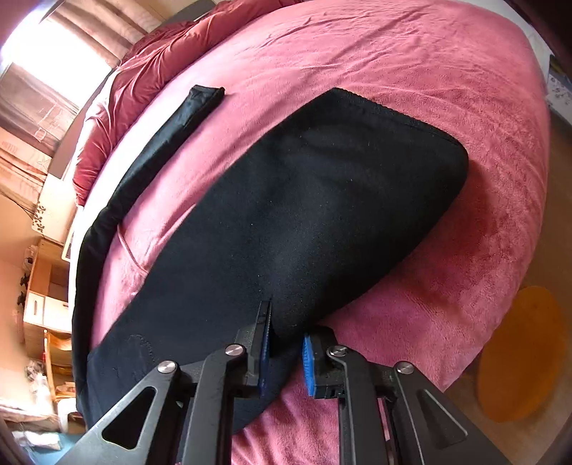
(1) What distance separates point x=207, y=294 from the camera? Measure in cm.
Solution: 14.8cm
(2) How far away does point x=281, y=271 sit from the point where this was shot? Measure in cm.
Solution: 12.4cm
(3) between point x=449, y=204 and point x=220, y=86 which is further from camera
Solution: Point x=220, y=86
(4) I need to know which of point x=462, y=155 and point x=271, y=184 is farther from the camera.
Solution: Point x=271, y=184
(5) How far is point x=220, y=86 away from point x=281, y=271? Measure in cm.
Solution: 37.7cm
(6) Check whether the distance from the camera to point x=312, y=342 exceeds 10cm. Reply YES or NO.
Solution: NO
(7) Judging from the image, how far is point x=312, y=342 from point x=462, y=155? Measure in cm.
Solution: 13.7cm
